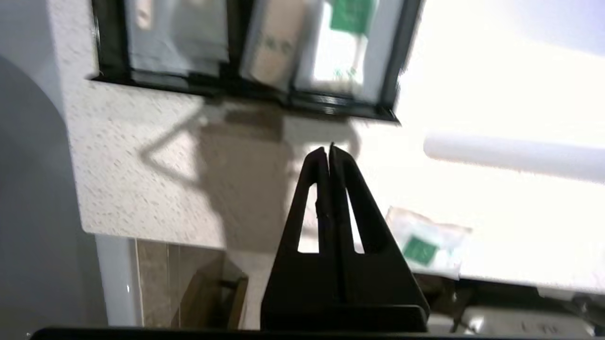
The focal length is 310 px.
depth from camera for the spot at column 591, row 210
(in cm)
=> Somewhere near 31.0 centimeters.
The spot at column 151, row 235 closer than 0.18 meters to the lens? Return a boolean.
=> false
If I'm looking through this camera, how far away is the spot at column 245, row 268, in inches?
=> Close to 58.5 inches.
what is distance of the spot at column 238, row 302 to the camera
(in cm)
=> About 141.7 centimeters.
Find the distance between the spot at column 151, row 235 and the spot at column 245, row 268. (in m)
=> ~1.243 meters
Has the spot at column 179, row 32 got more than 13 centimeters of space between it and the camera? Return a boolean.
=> true
